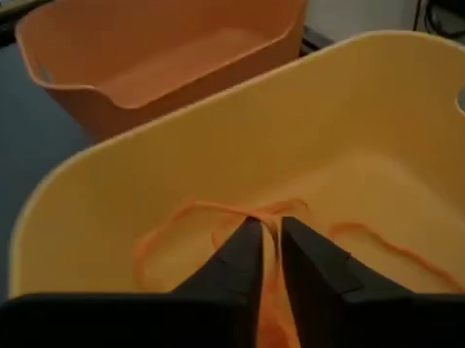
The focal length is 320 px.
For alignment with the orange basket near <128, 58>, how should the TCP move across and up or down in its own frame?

It's 12.2 cm left and 5.5 cm up in the gripper's frame.

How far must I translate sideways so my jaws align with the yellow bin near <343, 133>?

It comes to 5.1 cm right.

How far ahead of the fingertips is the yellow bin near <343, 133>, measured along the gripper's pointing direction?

About 9.3 cm along the axis.

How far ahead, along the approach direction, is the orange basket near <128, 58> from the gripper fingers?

22.7 cm in the pointing direction.

